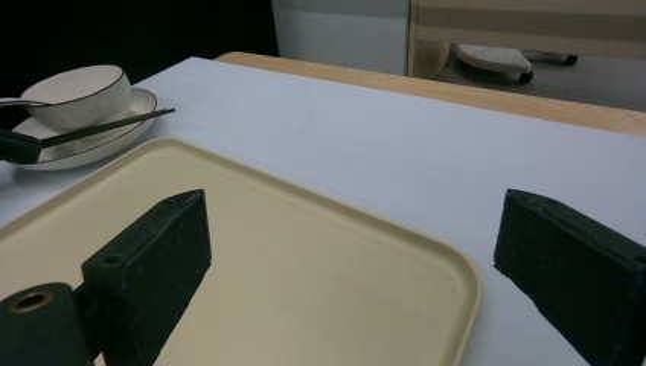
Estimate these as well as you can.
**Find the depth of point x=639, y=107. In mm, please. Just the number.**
1259

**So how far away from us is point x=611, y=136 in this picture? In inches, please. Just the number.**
12.7

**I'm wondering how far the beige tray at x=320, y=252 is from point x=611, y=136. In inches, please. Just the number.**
12.3

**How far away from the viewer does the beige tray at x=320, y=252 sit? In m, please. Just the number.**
0.250

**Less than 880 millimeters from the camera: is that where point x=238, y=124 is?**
Yep

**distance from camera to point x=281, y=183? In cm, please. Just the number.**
30.4

